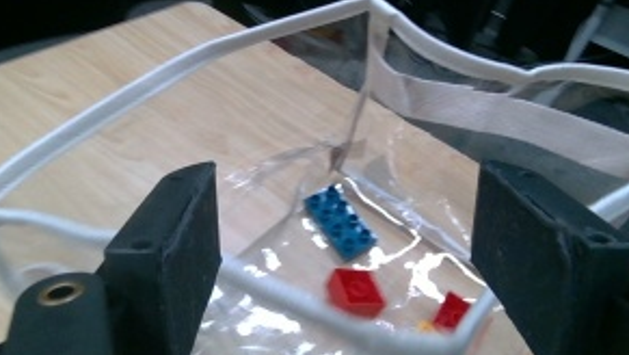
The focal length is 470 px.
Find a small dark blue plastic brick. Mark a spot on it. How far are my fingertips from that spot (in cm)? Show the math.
Where the fingertips would meet: pixel (345, 187), depth ≈ 11.2 cm
Small dark blue plastic brick: pixel (349, 234), depth ≈ 37.7 cm
Ahead = object depth − fingertip depth = 37.7 − 11.2 = 26.5 cm
Right of the fingertips ≈ 2.4 cm
Down from the fingertips ≈ 5.3 cm
Straight-line distance = √(ahead² + right² + down²) = √(26.5² + 2.4² + 5.3²) = 27.1 cm
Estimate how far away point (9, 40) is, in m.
1.332
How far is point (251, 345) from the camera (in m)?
0.313
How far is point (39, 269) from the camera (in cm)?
19.7
